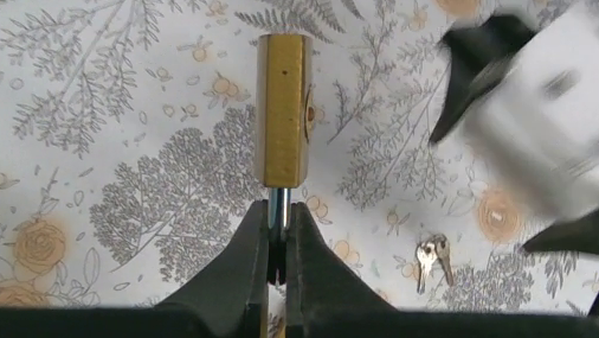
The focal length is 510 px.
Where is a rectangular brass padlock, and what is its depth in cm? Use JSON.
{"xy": [283, 48], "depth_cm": 10.3}
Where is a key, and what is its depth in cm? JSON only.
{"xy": [426, 249], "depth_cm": 35.3}
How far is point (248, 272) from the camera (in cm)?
9.1
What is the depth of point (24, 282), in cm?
28.1
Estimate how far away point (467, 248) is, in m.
0.363
